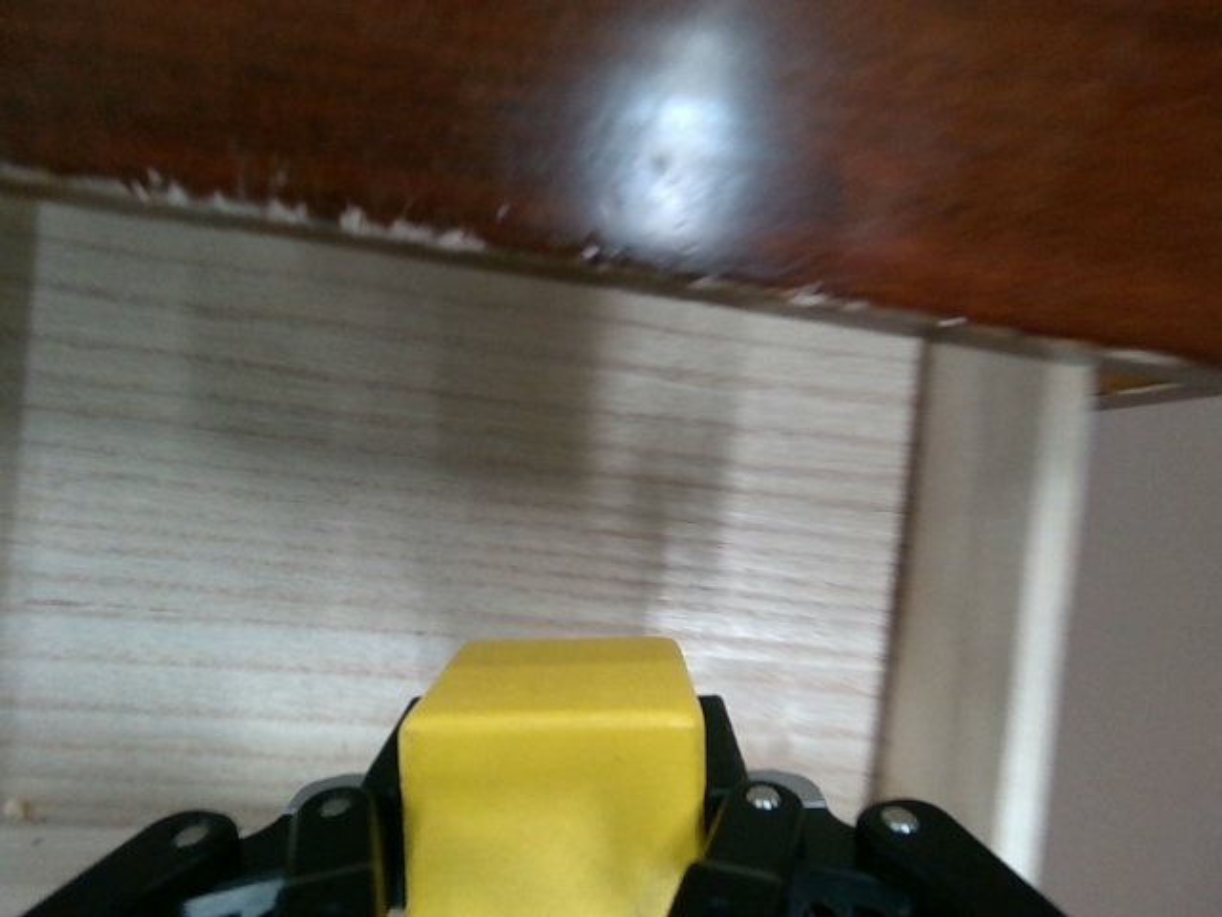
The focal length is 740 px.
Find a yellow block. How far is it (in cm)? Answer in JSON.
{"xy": [554, 753], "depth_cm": 11.9}
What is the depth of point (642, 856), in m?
0.12
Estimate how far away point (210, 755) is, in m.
0.19
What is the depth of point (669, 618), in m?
0.20
